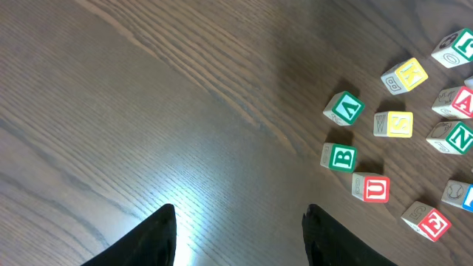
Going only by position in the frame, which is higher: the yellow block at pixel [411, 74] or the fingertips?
The yellow block at pixel [411, 74]

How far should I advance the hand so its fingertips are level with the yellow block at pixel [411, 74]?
213 mm

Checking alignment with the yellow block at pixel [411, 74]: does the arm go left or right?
Right

